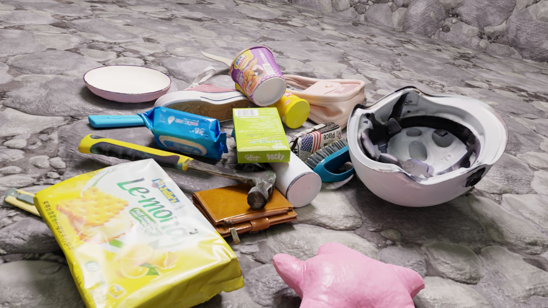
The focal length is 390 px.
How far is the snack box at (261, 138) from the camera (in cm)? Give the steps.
Opposite edges: (234, 137), (286, 137)
Real span parallel to the image plane ≈ 9.0 cm
Apparent span = 286 - 234 = 52 px
Distance from the camera = focal length × real span / apparent span = 390 × 9.0 / 52 = 67.5 cm
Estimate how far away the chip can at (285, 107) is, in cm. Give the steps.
Opposite edges: (236, 83), (297, 128)
Real span parallel to the image plane ≈ 18.4 cm
Apparent span = √((297 - 236)² + (128 - 83)²) = 76 px
Distance from the camera = focal length × real span / apparent span = 390 × 18.4 / 76 = 94.4 cm
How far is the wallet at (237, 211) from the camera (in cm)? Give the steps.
Opposite edges: (202, 213), (297, 214)
Real span parallel to the image plane ≈ 14.3 cm
Apparent span = √((297 - 202)² + (214 - 213)²) = 95 px
Distance from the camera = focal length × real span / apparent span = 390 × 14.3 / 95 = 58.7 cm
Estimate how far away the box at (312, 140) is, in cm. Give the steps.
Opposite edges: (295, 154), (338, 125)
Real span parallel to the image plane ≈ 10.5 cm
Apparent span = √((338 - 295)² + (154 - 125)²) = 52 px
Distance from the camera = focal length × real span / apparent span = 390 × 10.5 / 52 = 78.8 cm
